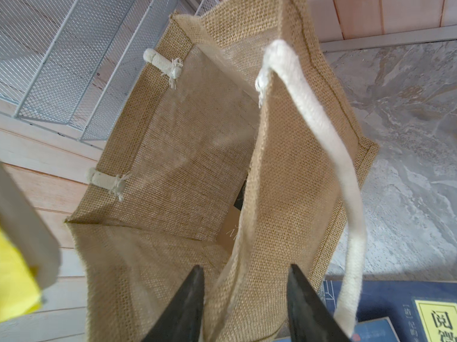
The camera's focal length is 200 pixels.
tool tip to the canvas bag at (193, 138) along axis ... 17.9 centimeters
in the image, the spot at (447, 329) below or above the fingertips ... below
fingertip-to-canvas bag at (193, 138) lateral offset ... 7.0 centimeters to the left
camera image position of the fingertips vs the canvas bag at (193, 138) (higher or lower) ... lower
